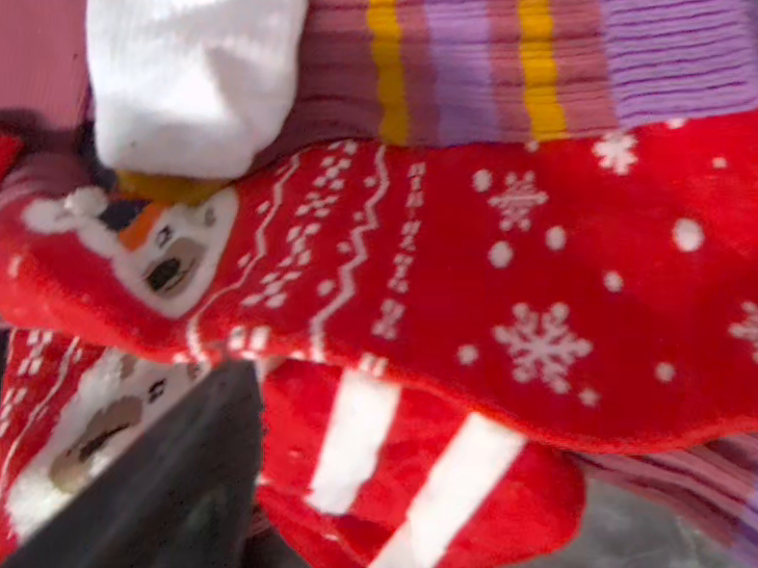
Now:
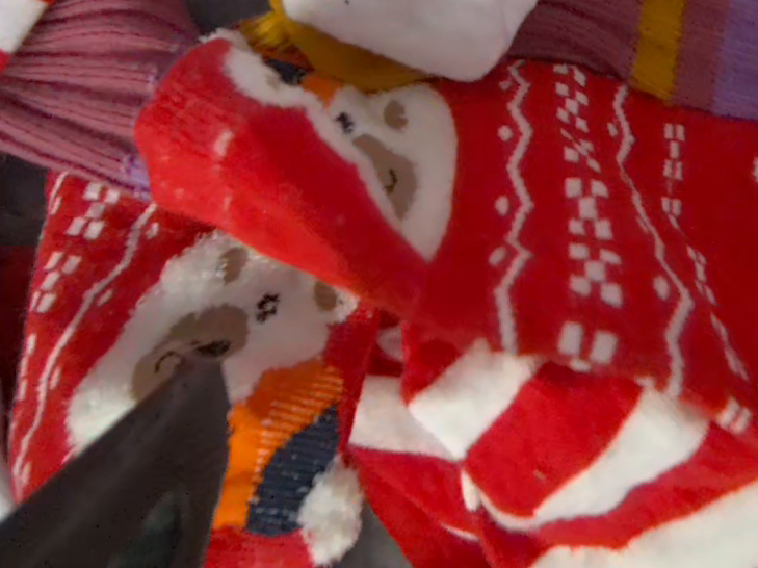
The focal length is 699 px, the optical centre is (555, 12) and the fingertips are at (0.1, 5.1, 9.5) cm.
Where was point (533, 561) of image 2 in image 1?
[383, 544]
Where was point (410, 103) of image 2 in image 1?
[217, 204]
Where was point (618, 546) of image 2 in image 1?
[409, 506]
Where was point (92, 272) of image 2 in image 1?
[34, 397]
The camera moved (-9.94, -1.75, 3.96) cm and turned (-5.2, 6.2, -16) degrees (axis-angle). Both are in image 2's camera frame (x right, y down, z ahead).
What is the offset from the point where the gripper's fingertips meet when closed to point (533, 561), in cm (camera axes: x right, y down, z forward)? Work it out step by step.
In image 1: (383, 544)
Lens distortion: small
Without the rotation = (383, 544) rotated by (5.2, -6.2, 16) degrees = (183, 395)
Parallax in x = 183 - 533 = -350 px
Pixels from centre = 183 - 555 = -372 px
Depth = (focal length * move right - pixels from centre * move ahead) / parallax = (699 * (-9.94) - (-372) * 3.96) / (-350) = (-6948.06 - (-1473.12)) / (-350) = -5474.94 / (-350) = 15.6 cm
Right of the camera: about -0.5 cm
Down from the camera: about 11.4 cm
Offset = (right, down, depth) - fingertips = (-0.5, 11.4, 15.6) - (0.1, 5.1, 9.5) = (-0.6, 6.3, 6.1) cm
Would the fingertips close on that exact spot? no
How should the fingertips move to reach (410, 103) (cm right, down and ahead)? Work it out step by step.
In image 1: (217, 204)
Lens distortion: small
Without the rotation = (217, 204) rotated by (5.2, -6.2, 16) degrees = (91, 33)
Parallax in x = 91 - 410 = -319 px
Pixels from centre = 91 - 555 = -464 px
Depth = (focal length * move right - pixels from centre * move ahead) / parallax = (699 * (-9.94) - (-464) * 3.96) / (-319) = (-6948.06 - (-1837.44)) / (-319) = -5110.62 / (-319) = 16.0 cm
Right of the camera: about -3.3 cm
Down from the camera: about 1.9 cm
Offset = (right, down, depth) - fingertips = (-3.3, 1.9, 16.0) - (0.1, 5.1, 9.5) = (-3.4, -3.2, 6.5) cm
Would the fingertips close on that exact spot? no
